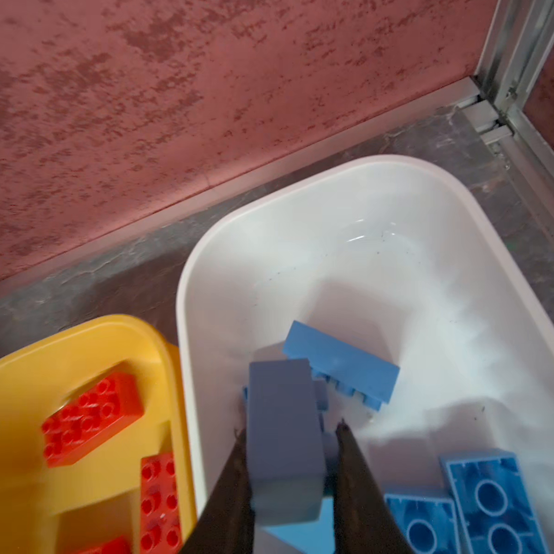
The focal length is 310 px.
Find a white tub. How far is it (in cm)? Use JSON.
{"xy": [371, 252], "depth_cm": 22.0}
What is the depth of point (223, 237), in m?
0.187
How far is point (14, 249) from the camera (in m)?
0.309
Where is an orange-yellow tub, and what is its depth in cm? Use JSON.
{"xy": [2, 504], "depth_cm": 20.1}
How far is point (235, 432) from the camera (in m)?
0.172
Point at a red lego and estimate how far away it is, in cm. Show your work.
Location: (106, 408)
Endpoints: (75, 399), (105, 441)
Span in the image = sqrt((105 - 75)^2 + (441 - 399)^2) = 52 px
Real span ≈ 3.5 cm
Depth = focal length * real span / span in the image = 310 * 3.5 / 52 = 20.9 cm
